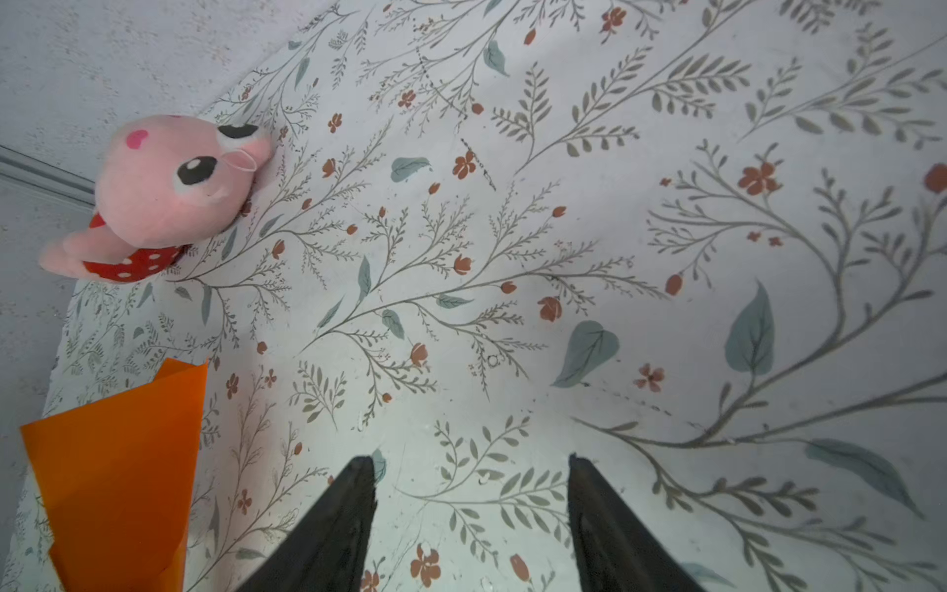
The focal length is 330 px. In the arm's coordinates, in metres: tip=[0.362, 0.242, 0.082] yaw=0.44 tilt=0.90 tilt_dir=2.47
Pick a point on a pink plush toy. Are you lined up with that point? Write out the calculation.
Pink plush toy: at (172, 186)
Where the gripper would land if lowered vertically: (538, 448)
Offset right in the image ≈ -0.242 m
Offset up in the image ≈ 0.162 m
Image right, in the arm's axes = (cos(yaw), sin(yaw)) = (cos(0.44), sin(0.44)) = (0.905, 0.426)
Image up, in the arm's axes = (-sin(yaw), cos(yaw)) = (-0.426, 0.905)
Move = offset right * image right + offset up * image up = -0.242 * (0.905, 0.426) + 0.162 * (-0.426, 0.905) = (-0.288, 0.044) m
Goal = tip + move = (0.362, 0.242) + (-0.288, 0.044) = (0.074, 0.286) m
Distance to move = sqrt((-0.288)^2 + 0.044^2) = 0.291 m
Lined up (within 0.02 m)? 0.291 >= 0.02, so no
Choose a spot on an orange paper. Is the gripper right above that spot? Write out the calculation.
Orange paper: at (113, 453)
Where the gripper would land if lowered vertically: (538, 448)
Offset right in the image ≈ -0.204 m
Offset up in the image ≈ -0.004 m
Image right, in the arm's axes = (cos(yaw), sin(yaw)) = (cos(0.44), sin(0.44)) = (0.905, 0.426)
Image up, in the arm's axes = (-sin(yaw), cos(yaw)) = (-0.426, 0.905)
Move = offset right * image right + offset up * image up = -0.204 * (0.905, 0.426) + (-0.004) * (-0.426, 0.905) = (-0.183, -0.091) m
Goal = tip + move = (0.362, 0.242) + (-0.183, -0.091) = (0.179, 0.151) m
Distance to move = sqrt((-0.183)^2 + (-0.091)^2) = 0.204 m
Lined up (within 0.02 m)? 0.204 >= 0.02, so no
